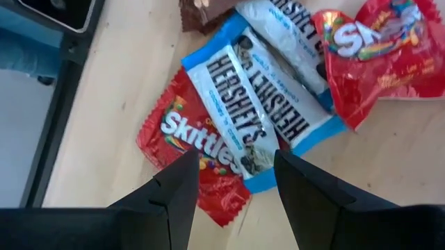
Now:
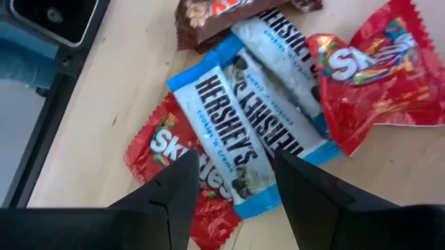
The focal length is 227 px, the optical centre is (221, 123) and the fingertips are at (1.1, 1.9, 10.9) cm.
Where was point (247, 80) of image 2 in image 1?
[253, 59]
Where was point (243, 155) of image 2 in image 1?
[251, 133]
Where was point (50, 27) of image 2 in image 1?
[52, 14]
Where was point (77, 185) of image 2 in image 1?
[93, 170]
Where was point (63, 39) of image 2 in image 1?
[66, 25]
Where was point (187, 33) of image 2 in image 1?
[191, 14]
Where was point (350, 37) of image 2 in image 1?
[356, 11]
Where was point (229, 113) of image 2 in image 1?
[239, 92]
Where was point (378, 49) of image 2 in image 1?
[384, 23]
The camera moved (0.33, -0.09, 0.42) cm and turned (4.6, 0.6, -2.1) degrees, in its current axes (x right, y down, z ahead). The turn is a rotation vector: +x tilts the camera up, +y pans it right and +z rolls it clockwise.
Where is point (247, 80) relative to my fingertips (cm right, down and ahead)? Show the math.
In image 1: (253, 59)
Lens distortion: small
Corrected for the turn = (253, 59) rotated by (-4.6, -0.6, 2.1) degrees = (252, 79)
Shift in x = 252 - 247 = 5 px, too small to triangulate
Estimated depth: about 12.7 cm
Right of the camera = (x - centre x) * depth / focal length = (247 - 221) * 12.7 / 227 = 1.5 cm
Down from the camera = (y - centre y) * depth / focal length = (80 - 123) * 12.7 / 227 = -2.4 cm
From the fingertips = (right, down, depth) - fingertips = (1.5, -2.4, 12.7) - (1.1, 1.9, 10.9) = (0.4, -4.3, 1.8) cm
Between the fingers? no
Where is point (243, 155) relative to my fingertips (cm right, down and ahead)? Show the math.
In image 1: (251, 133)
Lens distortion: small
Corrected for the turn = (251, 133) rotated by (-4.6, -0.6, 2.1) degrees = (248, 152)
Shift in x = 248 - 243 = 5 px, too small to triangulate
Estimated depth: about 11.8 cm
Right of the camera = (x - centre x) * depth / focal length = (243 - 221) * 11.8 / 227 = 1.1 cm
Down from the camera = (y - centre y) * depth / focal length = (155 - 123) * 11.8 / 227 = 1.7 cm
From the fingertips = (right, down, depth) - fingertips = (1.1, 1.7, 11.8) - (1.1, 1.9, 10.9) = (0.0, -0.2, 0.9) cm
Between the fingers? maybe
